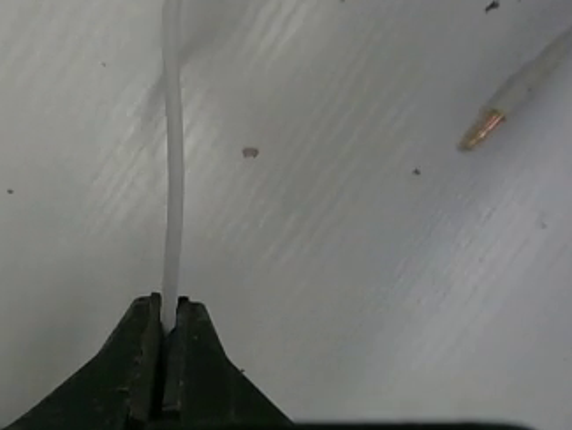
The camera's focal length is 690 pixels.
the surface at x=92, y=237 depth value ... 7.6 in
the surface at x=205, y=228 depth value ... 7.9 in
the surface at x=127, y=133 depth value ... 7.7 in
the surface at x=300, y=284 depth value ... 8.1 in
